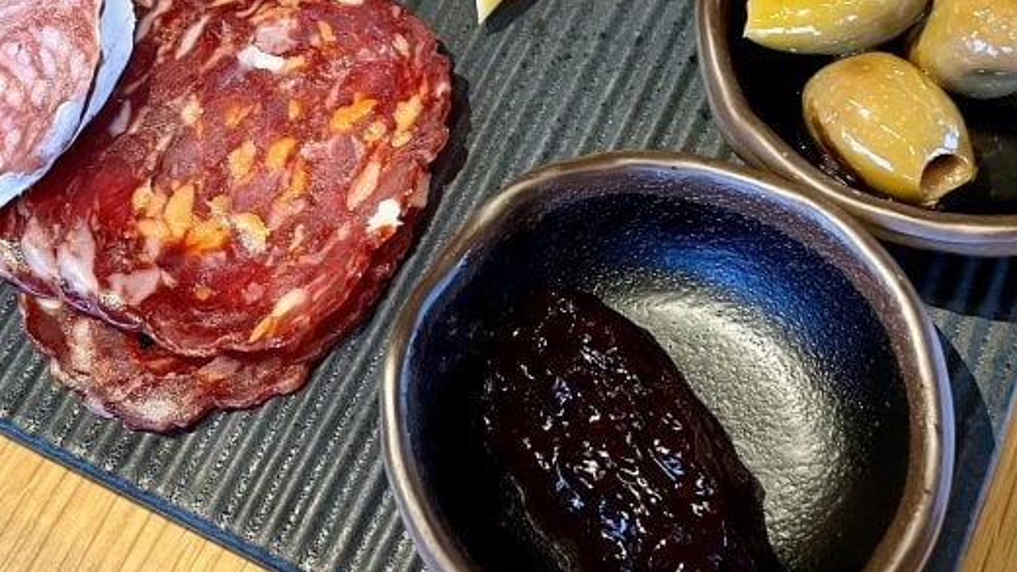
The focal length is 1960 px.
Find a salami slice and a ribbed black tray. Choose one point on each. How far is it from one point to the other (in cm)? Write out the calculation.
Salami slice: pixel (237, 155), depth ~ 34.5 cm
Ribbed black tray: pixel (512, 122), depth ~ 35.1 cm
Offset in the image plane ~ 4.9 cm
Depth offset = 35.1 - 34.5 = 0.6 cm
Total distance = sqrt(offset in the image plane**2 + depth offset**2) = sqrt(4.9**2 + 0.6**2) = 4.9 cm
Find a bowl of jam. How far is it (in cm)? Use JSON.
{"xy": [670, 430], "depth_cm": 29.2}
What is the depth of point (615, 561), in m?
0.285
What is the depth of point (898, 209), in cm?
29.5
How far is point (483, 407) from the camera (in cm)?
30.6
